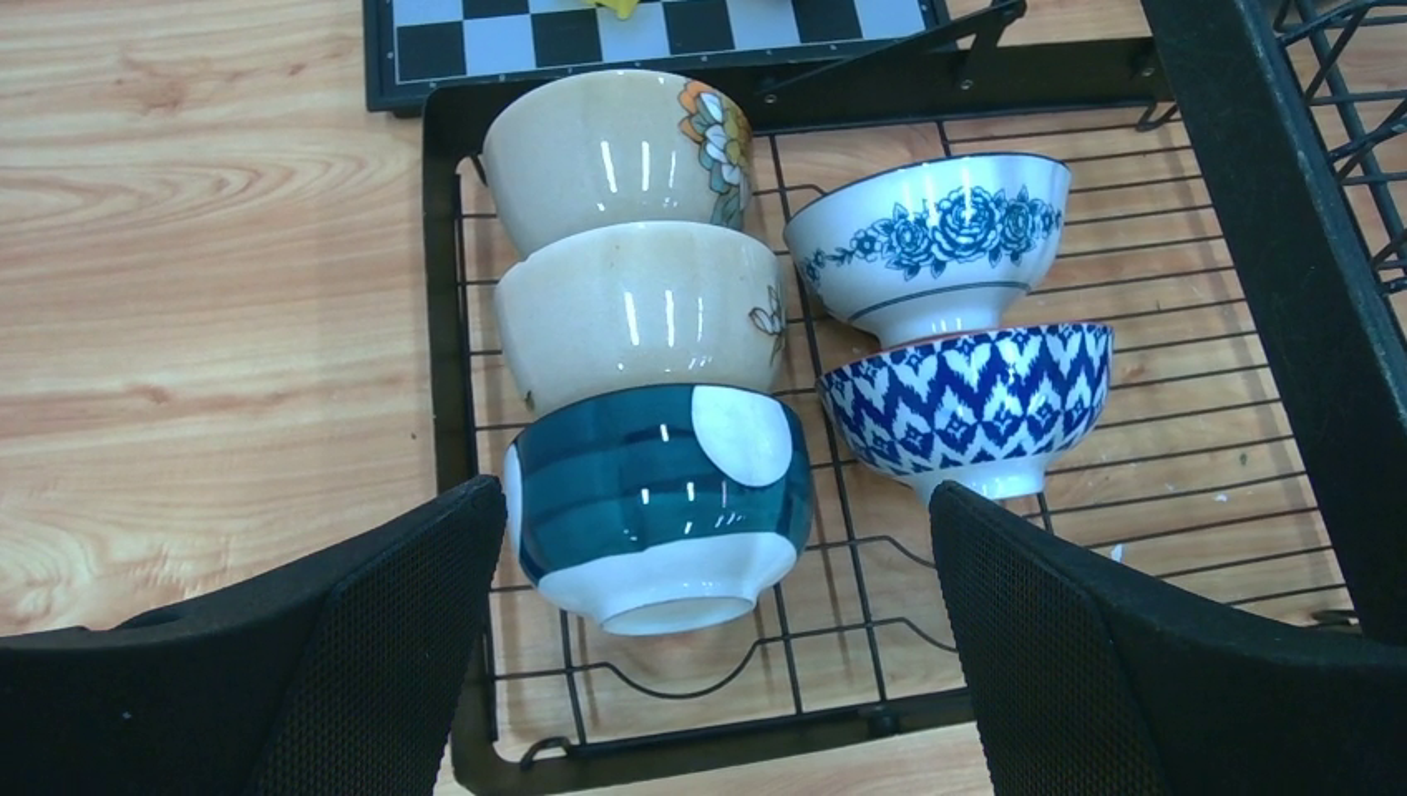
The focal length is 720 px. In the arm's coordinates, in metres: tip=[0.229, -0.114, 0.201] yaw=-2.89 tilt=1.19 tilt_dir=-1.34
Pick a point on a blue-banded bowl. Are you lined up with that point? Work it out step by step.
Blue-banded bowl: pixel (647, 566)
Spot straight below the gripper: (700, 542)
Offset right in the image ≈ -0.016 m
Offset up in the image ≈ -0.007 m
Image right, in the arm's axes = (cos(yaw), sin(yaw)) = (cos(-2.89), sin(-2.89)) = (-0.969, -0.249)
Image up, in the arm's axes = (-sin(yaw), cos(yaw)) = (0.249, -0.969)
Move = offset right × image right + offset up × image up = -0.016 × (-0.969, -0.249) + (-0.007) × (0.249, -0.969) = (0.014, 0.011) m
Goal = tip + move = (0.229, -0.114) + (0.014, 0.011) = (0.243, -0.103) m
Length of the move = √(0.014² + 0.011²) = 0.018 m
Lined up (within 0.02 m)? 0.018 < 0.02, so yes
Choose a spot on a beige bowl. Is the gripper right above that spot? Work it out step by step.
Beige bowl: pixel (641, 315)
Spot straight below the gripper: (700, 542)
Offset right in the image ≈ -0.022 m
Offset up in the image ≈ 0.074 m
Image right, in the arm's axes = (cos(yaw), sin(yaw)) = (cos(-2.89), sin(-2.89)) = (-0.969, -0.249)
Image up, in the arm's axes = (-sin(yaw), cos(yaw)) = (0.249, -0.969)
Move = offset right × image right + offset up × image up = -0.022 × (-0.969, -0.249) + 0.074 × (0.249, -0.969) = (0.040, -0.066) m
Goal = tip + move = (0.229, -0.114) + (0.040, -0.066) = (0.269, -0.180) m
Length of the move = √(0.040² + (-0.066)²) = 0.077 m
Lined up (within 0.02 m)? 0.077 ≥ 0.02, so no
